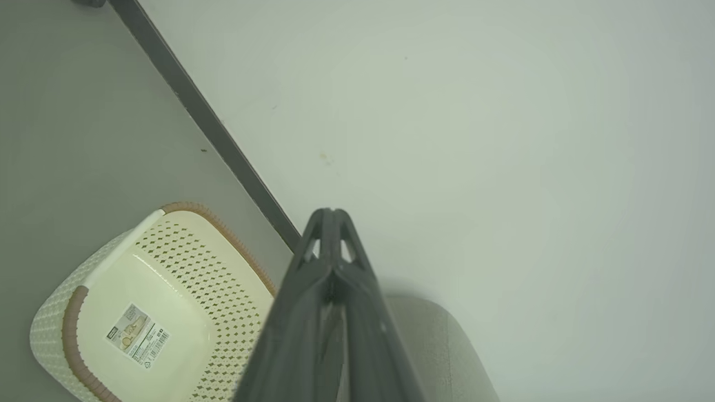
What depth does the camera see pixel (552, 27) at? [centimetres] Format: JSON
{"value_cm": 49.3}
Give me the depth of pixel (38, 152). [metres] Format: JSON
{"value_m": 0.390}
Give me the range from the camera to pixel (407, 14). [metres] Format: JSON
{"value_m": 0.511}
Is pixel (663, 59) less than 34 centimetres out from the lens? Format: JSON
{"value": false}
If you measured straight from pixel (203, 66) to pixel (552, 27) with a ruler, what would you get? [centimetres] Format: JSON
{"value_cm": 56.8}
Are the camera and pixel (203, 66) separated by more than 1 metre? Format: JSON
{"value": false}
